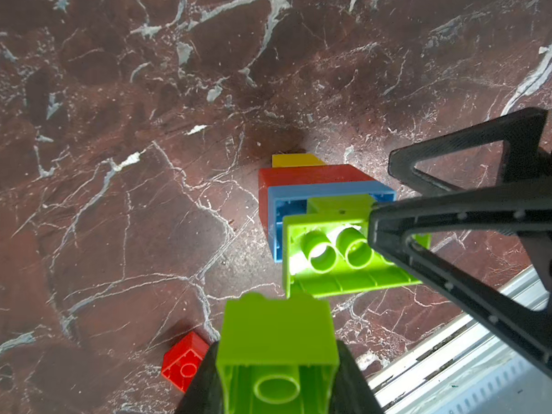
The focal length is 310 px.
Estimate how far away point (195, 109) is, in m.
0.223
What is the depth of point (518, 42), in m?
0.260
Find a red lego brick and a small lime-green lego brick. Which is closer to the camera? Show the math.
Red lego brick: pixel (182, 361), depth ≈ 25.2 cm
Small lime-green lego brick: pixel (276, 352), depth ≈ 8.0 cm
Depths: 8.0 < 25.2
Answer: small lime-green lego brick
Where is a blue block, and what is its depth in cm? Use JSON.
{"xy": [288, 198], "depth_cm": 14.8}
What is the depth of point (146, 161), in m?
0.225
